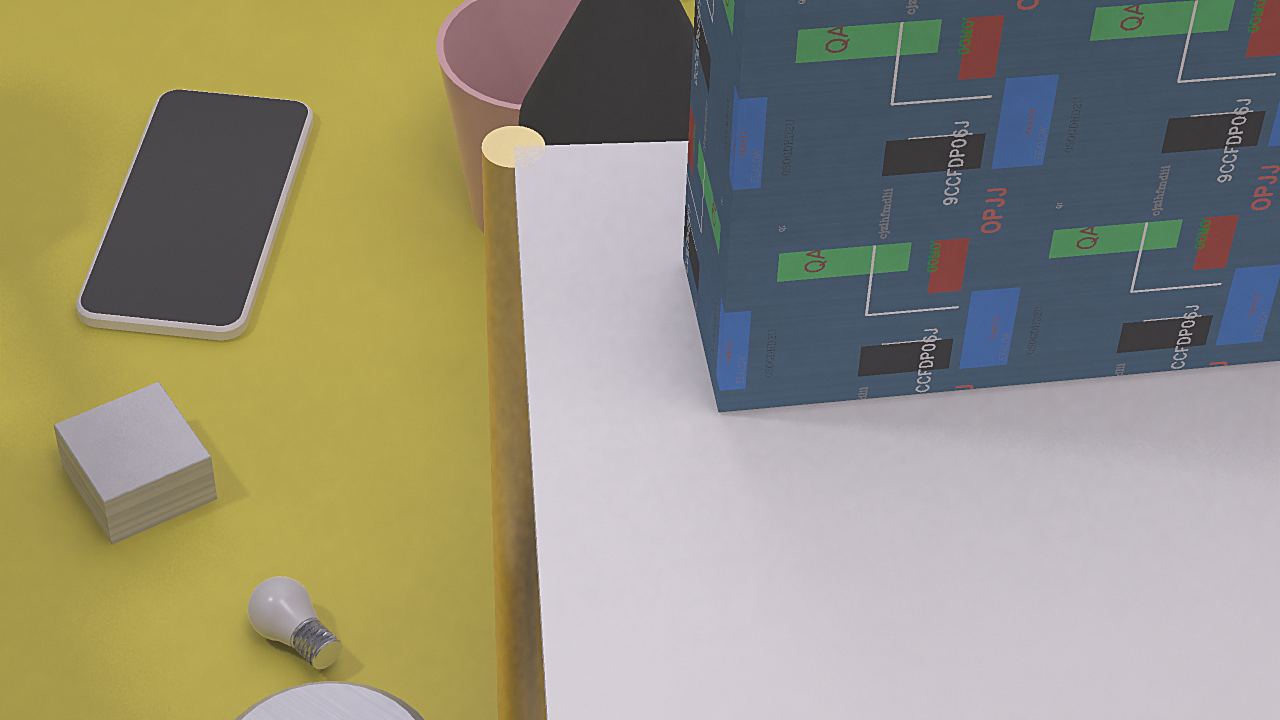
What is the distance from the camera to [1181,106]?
579 mm

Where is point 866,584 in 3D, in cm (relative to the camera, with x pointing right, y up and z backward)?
(5.3, -5.2, -59.4)

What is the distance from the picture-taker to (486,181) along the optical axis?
2.303ft

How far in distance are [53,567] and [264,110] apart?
0.880 ft

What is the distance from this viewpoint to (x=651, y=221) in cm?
67.9

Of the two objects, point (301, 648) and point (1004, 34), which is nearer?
point (1004, 34)

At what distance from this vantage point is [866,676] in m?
0.575

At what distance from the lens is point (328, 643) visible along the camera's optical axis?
93.4 cm

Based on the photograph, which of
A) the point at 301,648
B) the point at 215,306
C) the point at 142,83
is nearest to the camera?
the point at 301,648

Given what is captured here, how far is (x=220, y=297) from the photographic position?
107.3cm

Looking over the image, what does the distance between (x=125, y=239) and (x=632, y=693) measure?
0.584m

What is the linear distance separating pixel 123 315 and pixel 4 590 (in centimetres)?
14.4

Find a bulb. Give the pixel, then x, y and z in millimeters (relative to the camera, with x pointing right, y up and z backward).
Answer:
(292, 620), at (-128, -96, -940)

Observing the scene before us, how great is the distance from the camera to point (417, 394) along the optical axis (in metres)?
1.048

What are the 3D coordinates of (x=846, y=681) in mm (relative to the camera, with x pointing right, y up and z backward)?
(46, -72, -574)

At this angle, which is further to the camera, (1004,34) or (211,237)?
(211,237)

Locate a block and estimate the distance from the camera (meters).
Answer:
(135, 462), 0.984 meters

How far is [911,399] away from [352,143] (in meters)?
0.567

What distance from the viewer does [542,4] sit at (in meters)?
1.096
